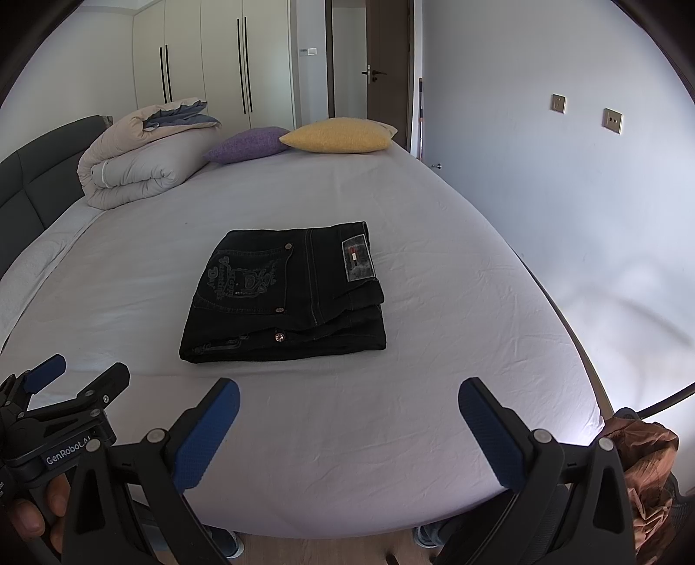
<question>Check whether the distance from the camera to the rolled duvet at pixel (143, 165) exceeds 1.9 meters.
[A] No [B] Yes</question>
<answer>A</answer>
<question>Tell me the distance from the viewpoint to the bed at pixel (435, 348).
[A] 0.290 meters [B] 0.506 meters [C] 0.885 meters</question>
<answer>A</answer>
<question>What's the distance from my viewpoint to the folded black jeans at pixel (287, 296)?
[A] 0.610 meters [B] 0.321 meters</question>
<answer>B</answer>
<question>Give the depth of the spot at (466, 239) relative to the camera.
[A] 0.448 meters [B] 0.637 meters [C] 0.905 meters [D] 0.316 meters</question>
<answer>A</answer>
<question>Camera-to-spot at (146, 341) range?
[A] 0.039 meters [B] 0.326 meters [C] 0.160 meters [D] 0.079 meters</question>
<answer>B</answer>
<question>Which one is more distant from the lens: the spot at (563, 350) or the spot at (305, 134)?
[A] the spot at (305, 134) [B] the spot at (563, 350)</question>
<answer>A</answer>
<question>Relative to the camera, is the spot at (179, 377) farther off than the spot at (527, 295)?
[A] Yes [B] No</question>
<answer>B</answer>
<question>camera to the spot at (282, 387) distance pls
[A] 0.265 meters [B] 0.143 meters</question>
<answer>A</answer>
